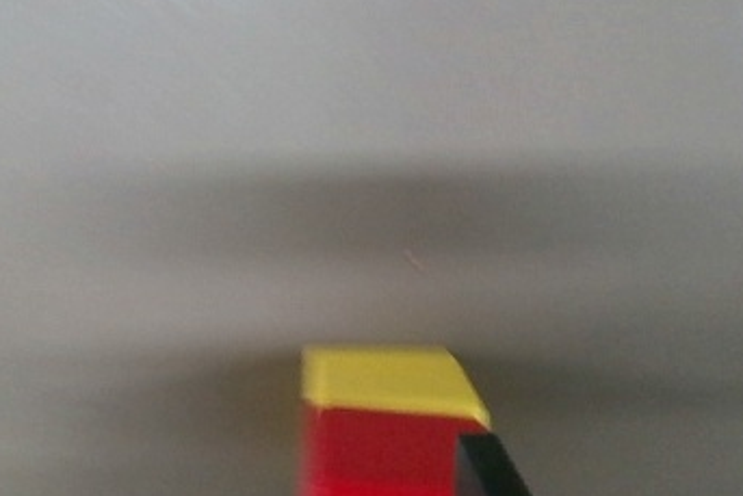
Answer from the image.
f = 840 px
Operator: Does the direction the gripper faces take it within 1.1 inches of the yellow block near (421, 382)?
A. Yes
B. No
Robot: B
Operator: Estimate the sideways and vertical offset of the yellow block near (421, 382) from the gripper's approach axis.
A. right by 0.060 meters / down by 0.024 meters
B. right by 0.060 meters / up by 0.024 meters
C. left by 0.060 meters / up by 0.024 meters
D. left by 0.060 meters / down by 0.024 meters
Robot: A
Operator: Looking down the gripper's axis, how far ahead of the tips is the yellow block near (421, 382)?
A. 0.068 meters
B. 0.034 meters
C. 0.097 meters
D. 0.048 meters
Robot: C
